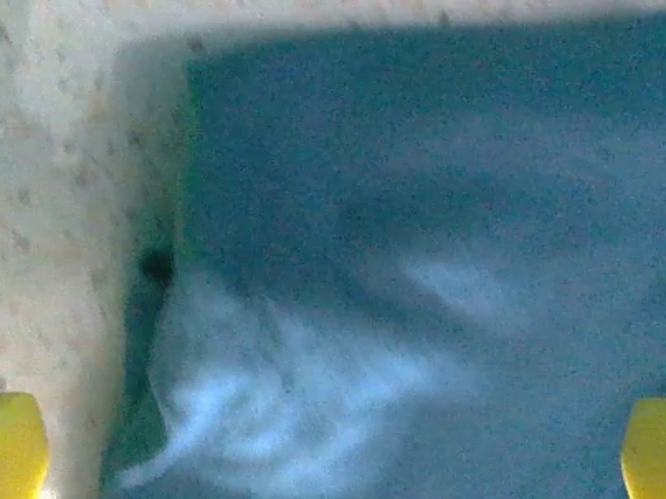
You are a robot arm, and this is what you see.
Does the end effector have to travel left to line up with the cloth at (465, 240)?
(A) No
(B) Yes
(A) No

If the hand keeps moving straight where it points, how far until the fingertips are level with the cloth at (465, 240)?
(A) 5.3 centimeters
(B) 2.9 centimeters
(A) 5.3 centimeters

